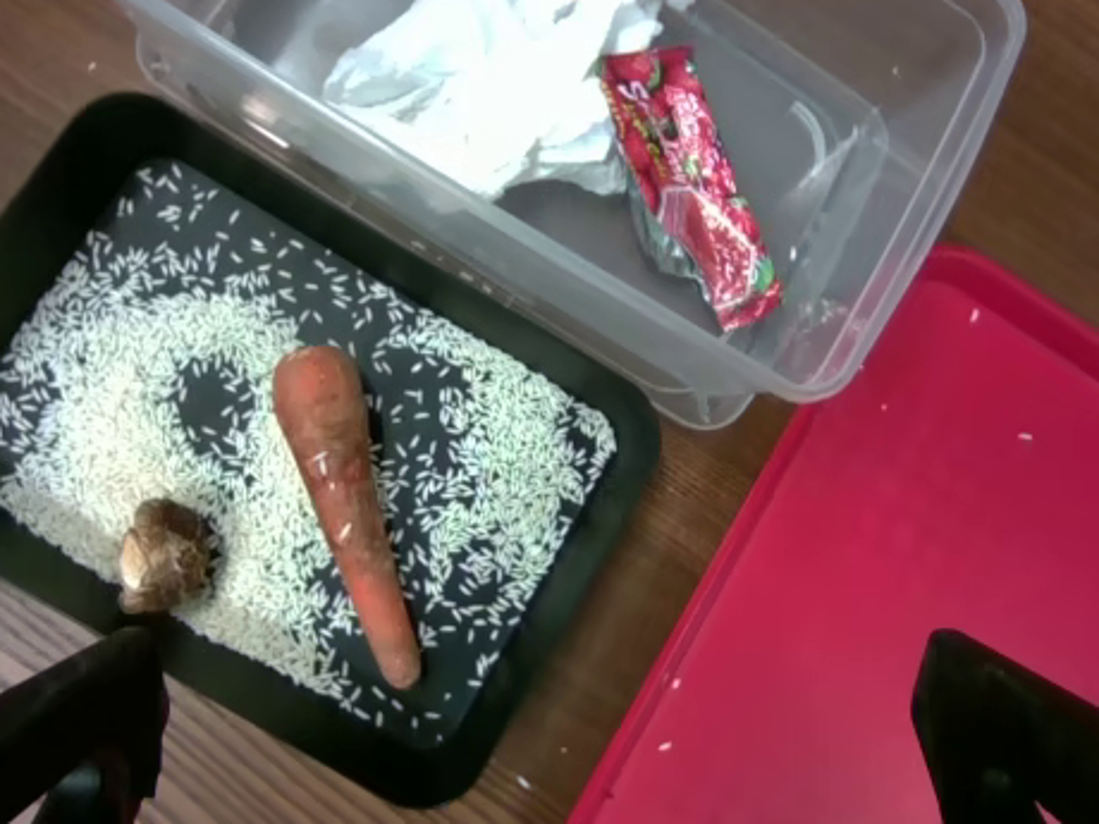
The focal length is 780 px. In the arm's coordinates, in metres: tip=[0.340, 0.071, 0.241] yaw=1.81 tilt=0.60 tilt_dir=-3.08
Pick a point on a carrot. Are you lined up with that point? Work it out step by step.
Carrot: at (318, 395)
Going straight down, the gripper lands at: (472, 548)
Error right in the picture ≈ -0.063 m
Error up in the picture ≈ 0.061 m
Picture right, in the arm's axes = (cos(yaw), sin(yaw)) = (cos(1.81), sin(1.81)) = (-0.237, 0.972)
Picture up, in the arm's axes = (-sin(yaw), cos(yaw)) = (-0.972, -0.237)
Move = error right × picture right + error up × picture up = -0.063 × (-0.237, 0.972) + 0.061 × (-0.972, -0.237) = (-0.044, -0.076) m
New position = tip + move = (0.340, 0.071) + (-0.044, -0.076) = (0.296, -0.005) m
Length of the move = √((-0.044)² + (-0.076)²) = 0.088 m
Lined up (within 0.02 m)? 0.088 ≥ 0.02, so no
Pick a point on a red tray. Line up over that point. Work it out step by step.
Red tray: at (1014, 497)
Going straight down, the gripper lands at: (472, 548)
Error right in the picture ≈ 0.262 m
Error up in the picture ≈ 0.026 m
Picture right, in the arm's axes = (cos(yaw), sin(yaw)) = (cos(1.81), sin(1.81)) = (-0.237, 0.972)
Picture up, in the arm's axes = (-sin(yaw), cos(yaw)) = (-0.972, -0.237)
Move = error right × picture right + error up × picture up = 0.262 × (-0.237, 0.972) + 0.026 × (-0.972, -0.237) = (-0.087, 0.249) m
New position = tip + move = (0.340, 0.071) + (-0.087, 0.249) = (0.253, 0.320) m
Length of the move = √((-0.087)² + 0.249²) = 0.264 m
Already lined up (within 0.02 m)? 0.264 ≥ 0.02, so no
